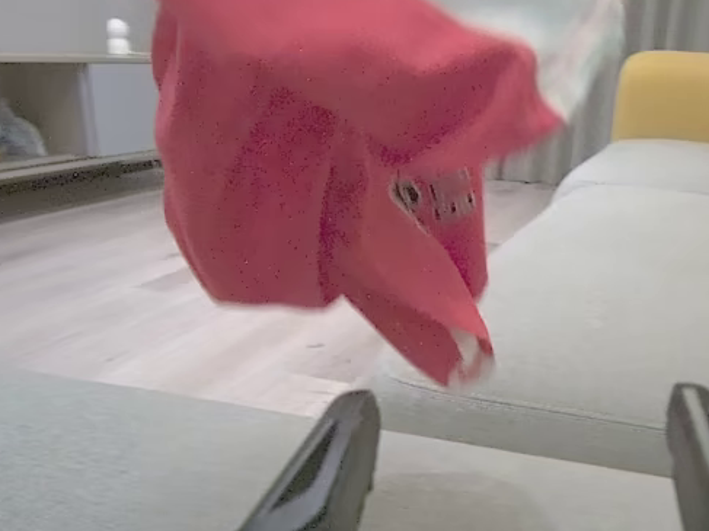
Measure the wooden floor at 61,297 to the spot at pixel 536,278, straight line.
A) 1.6 feet
B) 7.7 feet
C) 2.7 feet
D) 4.6 feet
Answer: D) 4.6 feet
Measure the spot at pixel 117,130 to the spot at pixel 699,125, straight line.
A) 10.0 feet
B) 14.2 feet
C) 20.4 feet
D) 7.0 feet
Answer: D) 7.0 feet
Measure the spot at pixel 399,418 to the spot at pixel 650,349, straight line.
A) 4.2 feet
B) 1.3 feet
C) 0.7 feet
D) 2.4 feet
Answer: C) 0.7 feet
Compute the depth of the wooden floor at 61,297 in camera coordinates.
A) 6.1 feet
B) 3.3 feet
Answer: A) 6.1 feet
Which has the lower depth value, the spot at pixel 650,349 or the spot at pixel 536,278?
A) the spot at pixel 536,278
B) the spot at pixel 650,349
Answer: B) the spot at pixel 650,349
Checking: how far is the spot at pixel 699,125 from my camera right now?
A) 12.4 feet
B) 8.3 feet
Answer: B) 8.3 feet
